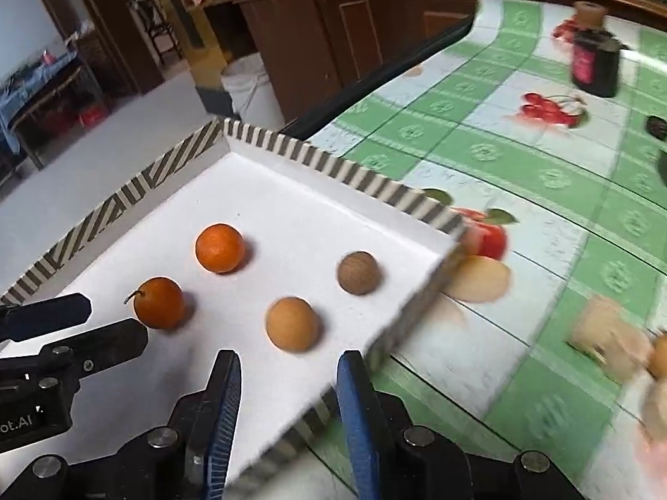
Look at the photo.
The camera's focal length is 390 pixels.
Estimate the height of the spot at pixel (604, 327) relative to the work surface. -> 2.4 centimeters.
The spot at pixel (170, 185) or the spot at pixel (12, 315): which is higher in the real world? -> The spot at pixel (12, 315).
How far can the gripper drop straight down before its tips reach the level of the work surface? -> 5.9 centimeters.
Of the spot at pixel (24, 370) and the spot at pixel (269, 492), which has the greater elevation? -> The spot at pixel (24, 370).
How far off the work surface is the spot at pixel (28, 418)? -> 9.6 centimeters.
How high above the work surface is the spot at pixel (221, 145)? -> 1.9 centimeters.
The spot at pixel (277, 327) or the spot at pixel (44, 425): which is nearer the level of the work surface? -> The spot at pixel (277, 327).
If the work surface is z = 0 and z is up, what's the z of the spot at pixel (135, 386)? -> 0.0 centimeters.
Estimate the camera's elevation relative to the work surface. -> 17.7 centimeters.
